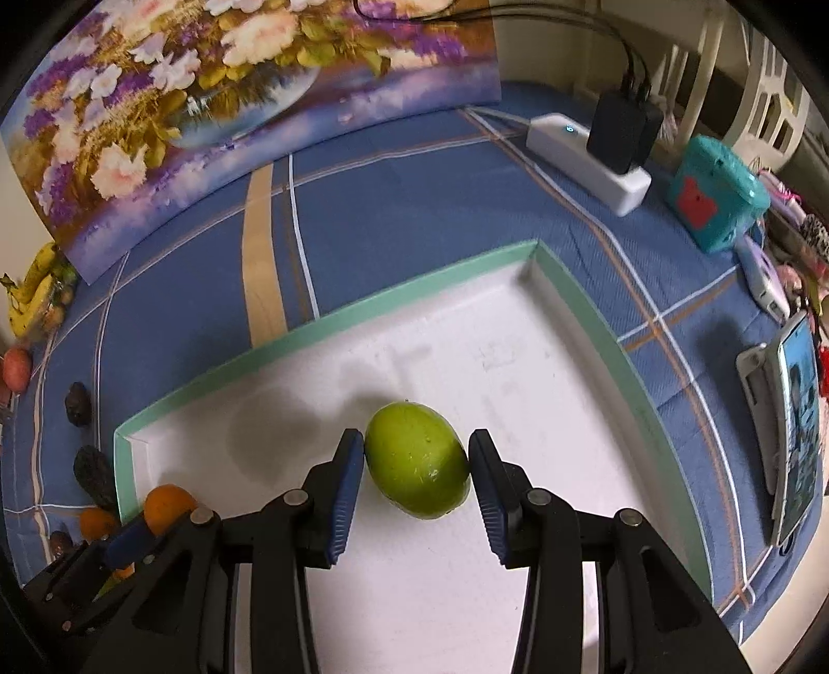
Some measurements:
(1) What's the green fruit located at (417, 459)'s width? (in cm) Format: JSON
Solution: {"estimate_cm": 3.6}
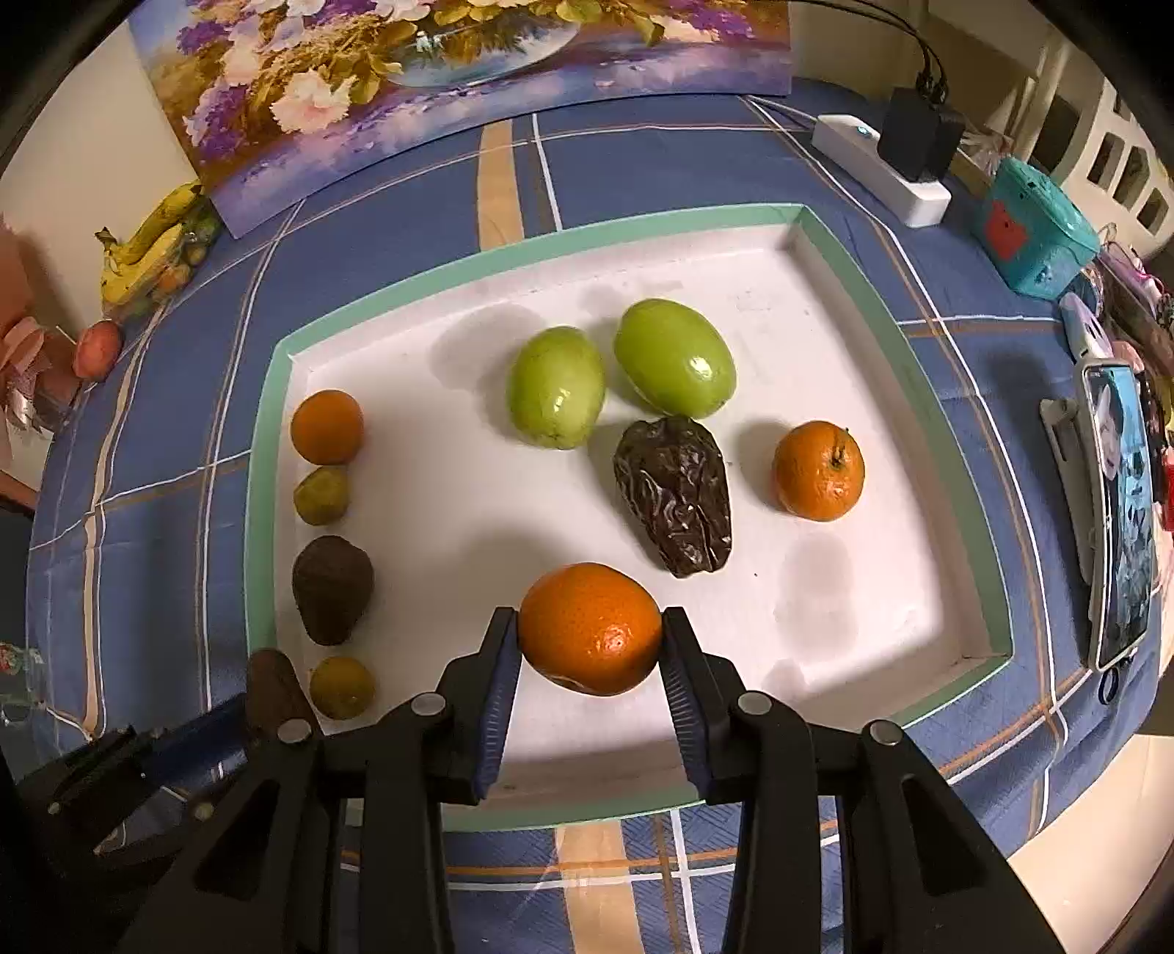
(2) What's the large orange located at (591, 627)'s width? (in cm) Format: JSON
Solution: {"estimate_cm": 3.5}
